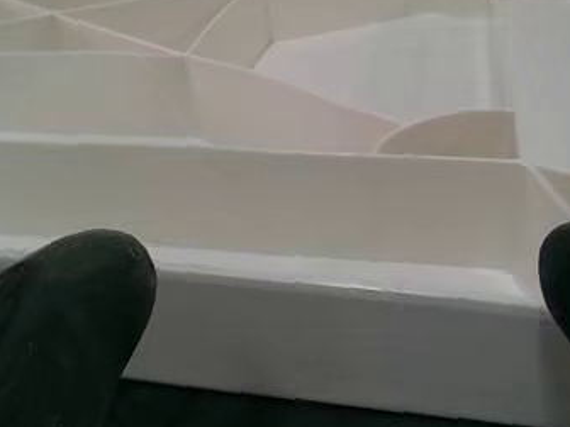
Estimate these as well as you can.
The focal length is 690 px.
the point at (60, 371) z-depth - 70 millimeters.
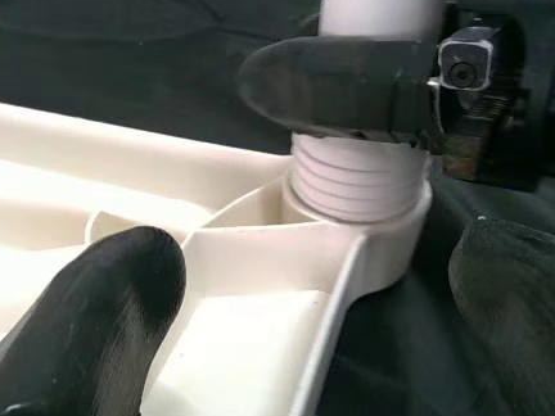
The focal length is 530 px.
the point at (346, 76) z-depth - 134 millimeters.
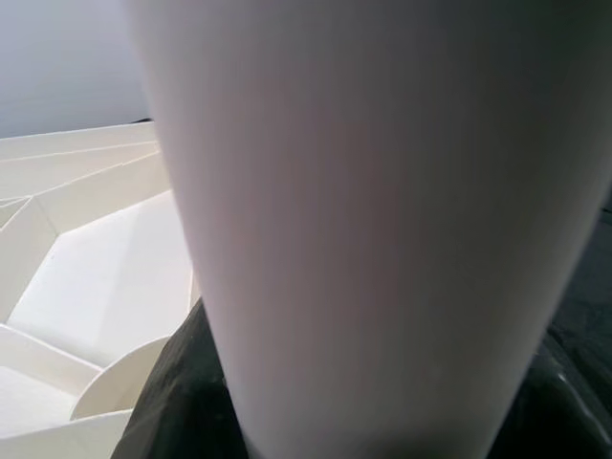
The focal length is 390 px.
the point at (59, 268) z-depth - 271 millimeters.
